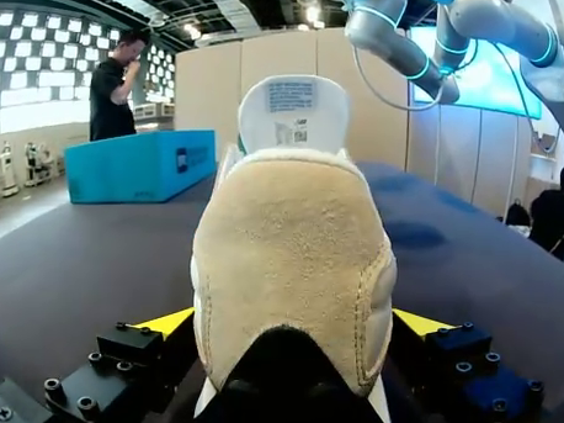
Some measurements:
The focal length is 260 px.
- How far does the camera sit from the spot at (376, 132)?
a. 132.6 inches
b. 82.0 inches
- b
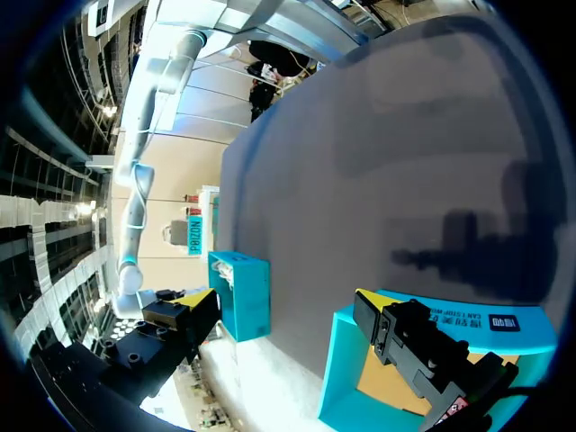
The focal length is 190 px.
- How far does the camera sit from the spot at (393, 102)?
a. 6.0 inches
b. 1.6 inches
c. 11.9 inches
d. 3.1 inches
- c
